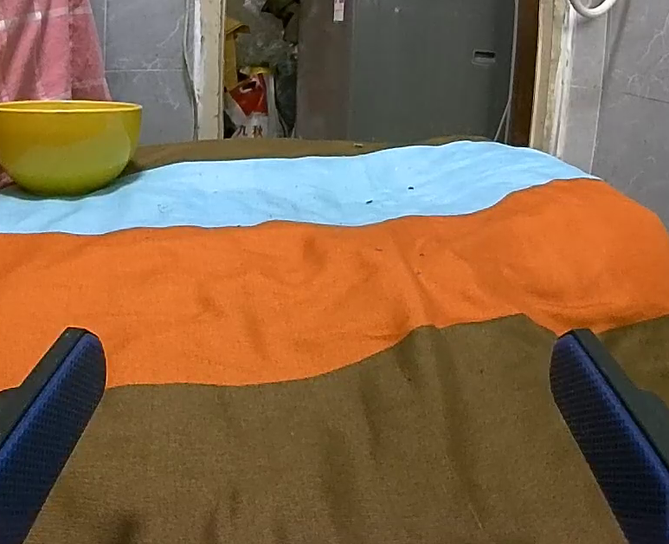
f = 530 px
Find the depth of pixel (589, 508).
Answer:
15.2 cm
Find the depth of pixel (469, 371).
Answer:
20.9 cm
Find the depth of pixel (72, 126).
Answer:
34.6 cm
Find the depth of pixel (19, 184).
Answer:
37.4 cm
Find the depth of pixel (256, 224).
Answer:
34.8 cm
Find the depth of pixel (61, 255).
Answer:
27.4 cm
